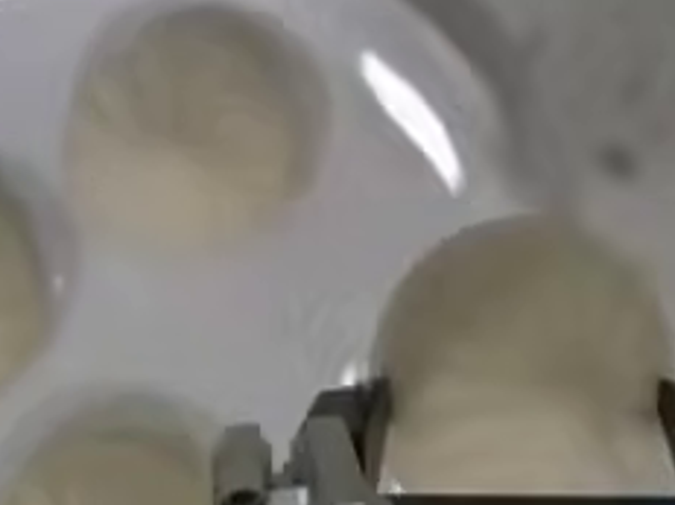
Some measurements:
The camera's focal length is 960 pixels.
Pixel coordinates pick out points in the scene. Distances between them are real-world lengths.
straight-line distance the spot at (83, 439) to the spot at (638, 33) - 10.2 inches
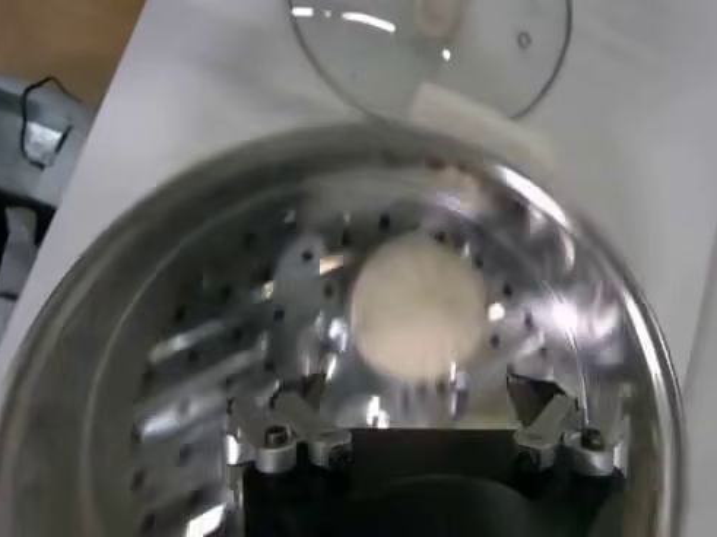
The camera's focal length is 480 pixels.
straight-line distance the spot at (679, 507) to the spot at (586, 127) - 14.4 inches
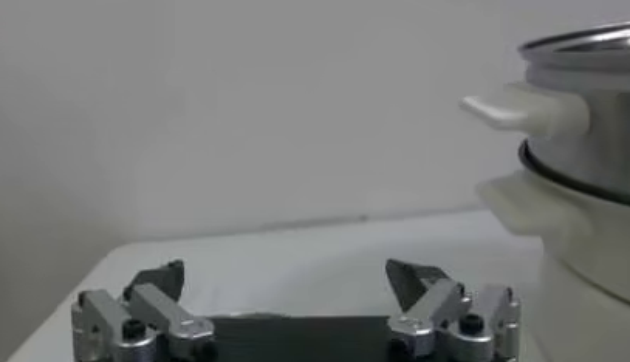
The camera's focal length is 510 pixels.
straight-line distance the spot at (248, 214) to the spot at (149, 231) - 5.8 inches
